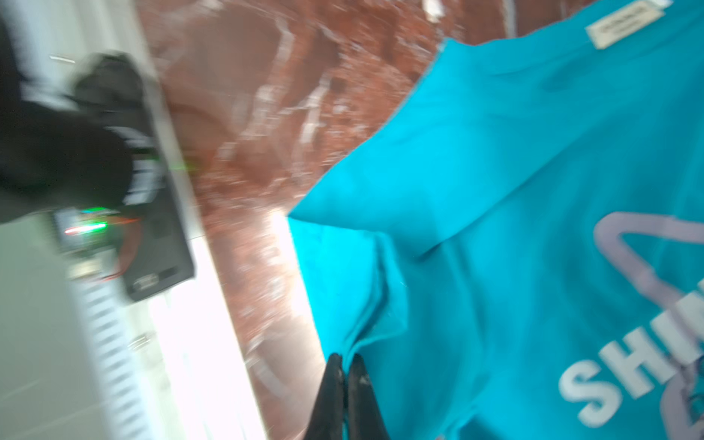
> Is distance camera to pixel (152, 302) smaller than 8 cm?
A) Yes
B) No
B
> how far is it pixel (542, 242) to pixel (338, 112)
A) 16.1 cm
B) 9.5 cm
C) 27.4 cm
A
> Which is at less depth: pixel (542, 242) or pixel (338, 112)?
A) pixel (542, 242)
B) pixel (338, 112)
A
